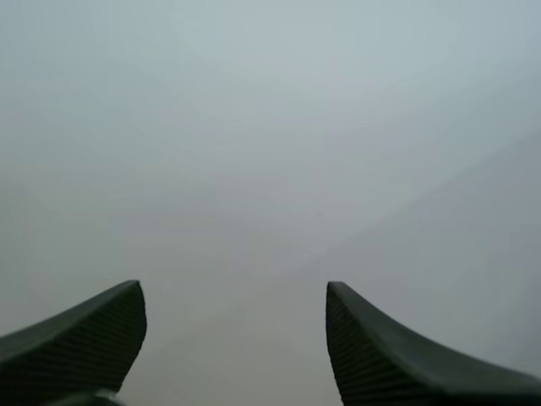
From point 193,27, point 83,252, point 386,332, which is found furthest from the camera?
point 83,252

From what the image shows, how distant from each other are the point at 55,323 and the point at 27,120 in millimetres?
298

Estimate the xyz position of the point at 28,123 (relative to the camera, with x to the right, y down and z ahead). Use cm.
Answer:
(-22.4, -7.7, 29.7)

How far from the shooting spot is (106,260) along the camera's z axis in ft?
1.072

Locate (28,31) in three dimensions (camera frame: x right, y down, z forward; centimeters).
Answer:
(-21.5, -15.4, 28.7)

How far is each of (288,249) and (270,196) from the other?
57mm

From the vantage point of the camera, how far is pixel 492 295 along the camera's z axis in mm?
359

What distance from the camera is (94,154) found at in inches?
12.02

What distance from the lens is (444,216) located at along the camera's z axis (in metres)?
0.337

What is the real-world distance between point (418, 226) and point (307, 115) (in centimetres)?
16.1

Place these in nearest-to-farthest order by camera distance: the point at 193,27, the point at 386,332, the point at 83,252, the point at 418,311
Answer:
the point at 386,332 → the point at 193,27 → the point at 83,252 → the point at 418,311

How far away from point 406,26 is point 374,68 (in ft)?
0.154

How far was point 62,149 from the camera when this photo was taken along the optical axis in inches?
11.93

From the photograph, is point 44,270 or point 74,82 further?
point 44,270

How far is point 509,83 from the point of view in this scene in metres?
0.314

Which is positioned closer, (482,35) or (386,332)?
(386,332)

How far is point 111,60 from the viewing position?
0.962 feet

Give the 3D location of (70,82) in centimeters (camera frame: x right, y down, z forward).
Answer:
(-18.3, -11.2, 29.4)

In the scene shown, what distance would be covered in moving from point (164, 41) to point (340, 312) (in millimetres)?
291

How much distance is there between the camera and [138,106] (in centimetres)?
30.0

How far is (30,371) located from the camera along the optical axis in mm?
65

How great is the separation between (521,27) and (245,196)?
305 millimetres

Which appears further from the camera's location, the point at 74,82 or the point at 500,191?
the point at 500,191
